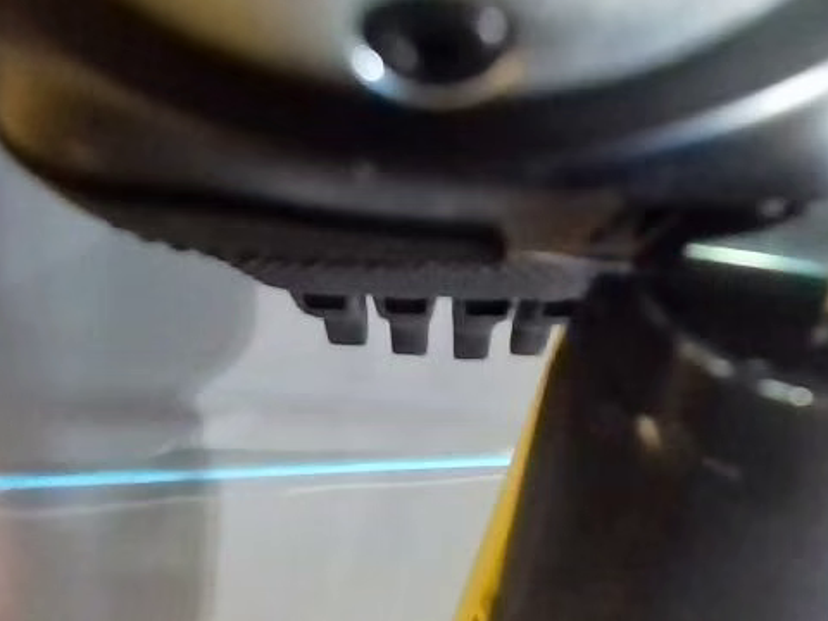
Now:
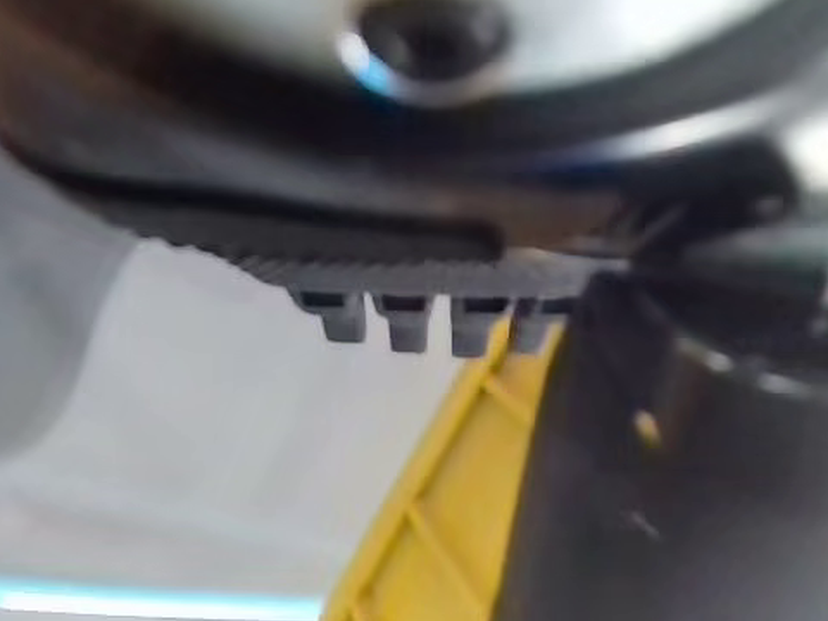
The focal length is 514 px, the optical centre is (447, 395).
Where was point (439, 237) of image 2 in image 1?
on the gripper
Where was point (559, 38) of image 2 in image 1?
moved
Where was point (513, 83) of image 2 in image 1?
moved
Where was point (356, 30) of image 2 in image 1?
moved
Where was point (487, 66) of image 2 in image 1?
moved
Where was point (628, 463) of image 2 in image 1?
on the gripper
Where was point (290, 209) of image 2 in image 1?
on the gripper
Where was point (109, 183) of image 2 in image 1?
on the gripper
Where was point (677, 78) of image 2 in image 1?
moved
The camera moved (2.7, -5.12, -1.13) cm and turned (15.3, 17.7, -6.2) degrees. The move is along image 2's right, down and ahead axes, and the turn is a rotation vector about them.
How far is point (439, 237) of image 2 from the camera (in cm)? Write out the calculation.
Match in image 1: it moves with the camera, so can't triangulate
Estimated depth: about 6.0 cm
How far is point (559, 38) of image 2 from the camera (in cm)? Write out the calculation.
Match in image 1: it moved, so can't triangulate
Estimated depth: about 4.3 cm
